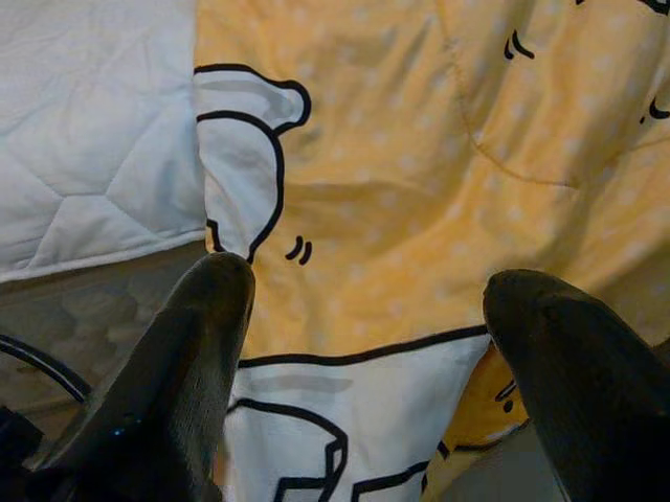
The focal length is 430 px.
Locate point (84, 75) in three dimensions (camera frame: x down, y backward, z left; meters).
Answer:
(-0.162, -0.395, 0.233)

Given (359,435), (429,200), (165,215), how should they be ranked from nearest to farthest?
(359,435)
(429,200)
(165,215)

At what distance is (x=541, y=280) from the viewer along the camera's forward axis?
86 mm

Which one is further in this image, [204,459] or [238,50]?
[238,50]

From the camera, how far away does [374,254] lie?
0.918 ft

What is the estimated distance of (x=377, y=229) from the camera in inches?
11.09

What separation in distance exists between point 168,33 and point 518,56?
30.6 cm

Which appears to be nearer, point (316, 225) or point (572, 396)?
point (572, 396)

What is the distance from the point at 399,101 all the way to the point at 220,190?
14.3 cm

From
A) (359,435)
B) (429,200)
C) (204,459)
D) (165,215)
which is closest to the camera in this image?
(204,459)

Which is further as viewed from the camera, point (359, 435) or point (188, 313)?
point (359, 435)

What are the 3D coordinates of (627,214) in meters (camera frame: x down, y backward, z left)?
(-0.023, -0.279, -0.193)

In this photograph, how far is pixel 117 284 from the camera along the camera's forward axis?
38.6 centimetres

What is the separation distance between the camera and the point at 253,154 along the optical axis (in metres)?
0.304

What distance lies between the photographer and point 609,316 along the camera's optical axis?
2.85 inches

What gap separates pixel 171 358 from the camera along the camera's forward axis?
0.209 ft

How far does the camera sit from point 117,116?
14.07 inches

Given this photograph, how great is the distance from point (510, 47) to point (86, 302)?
414 mm

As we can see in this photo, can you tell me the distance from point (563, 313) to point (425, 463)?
7.52 inches

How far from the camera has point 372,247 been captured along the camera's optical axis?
281 mm

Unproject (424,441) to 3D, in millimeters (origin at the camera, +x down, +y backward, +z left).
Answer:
(106, -233, -49)

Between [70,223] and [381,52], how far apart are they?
280 millimetres
